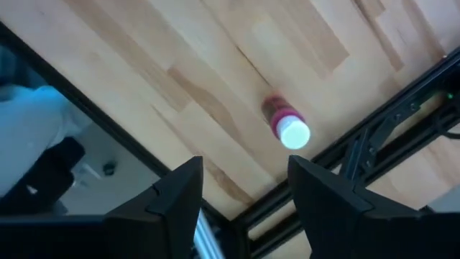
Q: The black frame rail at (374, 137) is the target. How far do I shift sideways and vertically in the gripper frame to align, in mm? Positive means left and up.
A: -162, -53
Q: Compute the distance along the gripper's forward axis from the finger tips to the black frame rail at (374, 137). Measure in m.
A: 0.160
